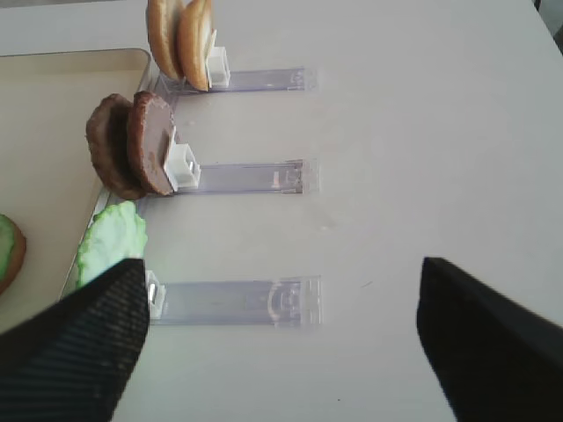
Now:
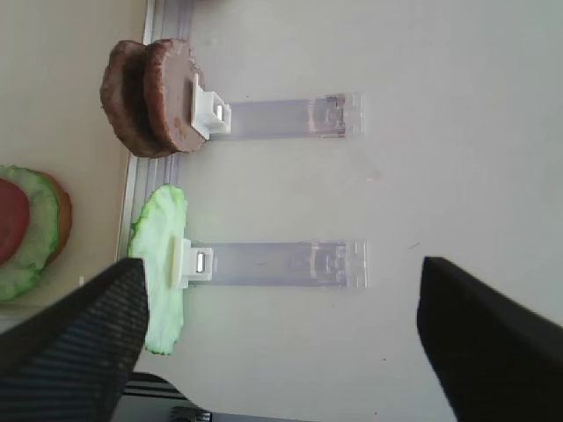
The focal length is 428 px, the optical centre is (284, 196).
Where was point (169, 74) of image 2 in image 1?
[151, 116]
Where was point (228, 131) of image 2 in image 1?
[196, 185]
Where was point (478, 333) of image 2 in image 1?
on the gripper
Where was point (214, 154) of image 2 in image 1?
[179, 207]
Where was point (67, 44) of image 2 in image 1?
[59, 120]
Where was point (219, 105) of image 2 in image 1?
[190, 160]
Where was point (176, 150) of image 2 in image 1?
[145, 184]
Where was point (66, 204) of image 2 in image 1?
[22, 244]
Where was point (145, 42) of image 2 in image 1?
hidden
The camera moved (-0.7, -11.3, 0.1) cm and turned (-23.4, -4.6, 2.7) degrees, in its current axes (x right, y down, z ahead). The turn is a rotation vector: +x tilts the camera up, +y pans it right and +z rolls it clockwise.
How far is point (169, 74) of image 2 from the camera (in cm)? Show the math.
In image 1: (151, 116)
Lens distortion: small
With the camera's turn undone = (151, 116) rotated by (23.4, 4.6, -2.7) degrees = (159, -80)
Parallax in y = -80 - 74 = -154 px
Pixels from centre = -80 - 196 = -276 px
Depth = (focal length * move down - pixels from centre * move ahead) / parallax = (428 * (-11.3) - (-276) * 0.1) / (-154) = (-4836.4 - (-27.6)) / (-154) = -4808.8 / (-154) = 31.2 cm
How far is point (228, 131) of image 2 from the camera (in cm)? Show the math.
In image 1: (196, 185)
Lens distortion: small
With the camera's turn undone = (196, 185) rotated by (23.4, 4.6, -2.7) degrees = (220, 3)
Parallax in y = 3 - 131 = -128 px
Pixels from centre = 3 - 196 = -193 px
Depth = (focal length * move down - pixels from centre * move ahead) / parallax = (428 * (-11.3) - (-193) * 0.1) / (-128) = (-4836.4 - (-19.3)) / (-128) = -4817.1 / (-128) = 37.6 cm
